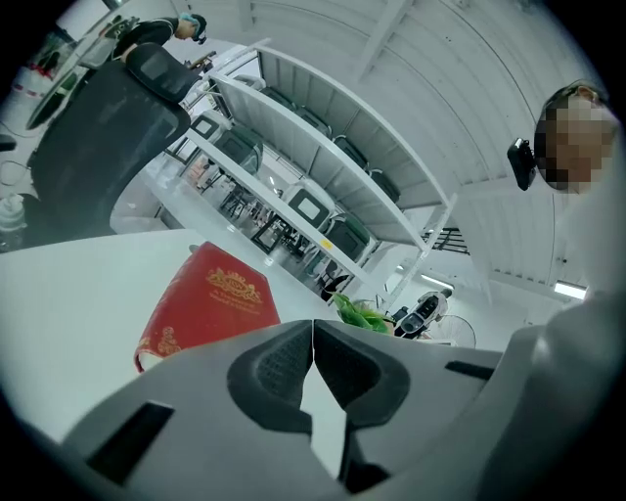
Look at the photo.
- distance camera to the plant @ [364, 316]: 13.1 in
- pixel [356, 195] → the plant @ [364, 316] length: 36.5 in
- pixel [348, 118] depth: 36.1 in
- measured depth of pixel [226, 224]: 46.2 in
